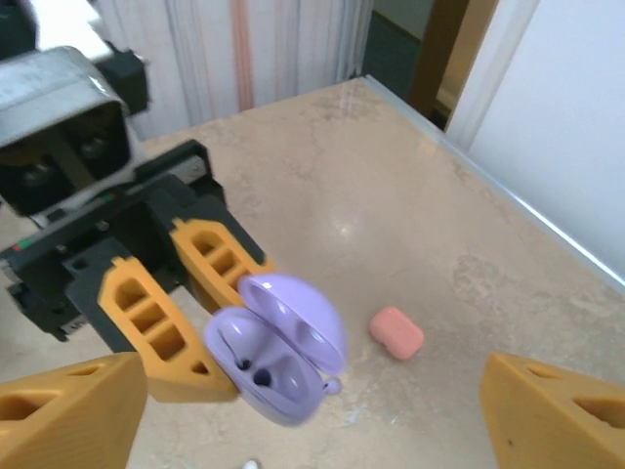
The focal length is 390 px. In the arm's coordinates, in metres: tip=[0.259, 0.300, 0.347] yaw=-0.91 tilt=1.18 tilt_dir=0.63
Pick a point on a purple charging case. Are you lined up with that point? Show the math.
Purple charging case: pixel (274, 342)
Spot straight below the gripper: (302, 418)
Error right in the image: about -0.011 m
Error up in the image: about 0.024 m
Image right, in the arm's axes = (cos(yaw), sin(yaw)) = (cos(-0.91), sin(-0.91)) = (0.614, -0.790)
Image up, in the arm's axes = (-sin(yaw), cos(yaw)) = (0.790, 0.614)
Move = error right * image right + error up * image up = -0.011 * (0.614, -0.790) + 0.024 * (0.790, 0.614) = (0.012, 0.023) m
New position = tip + move = (0.259, 0.300) + (0.012, 0.023) = (0.271, 0.323) m
Distance to move = sqrt(0.012^2 + 0.023^2) = 0.026 m
Lined up (within 0.02 m)? 0.026 >= 0.02, so no
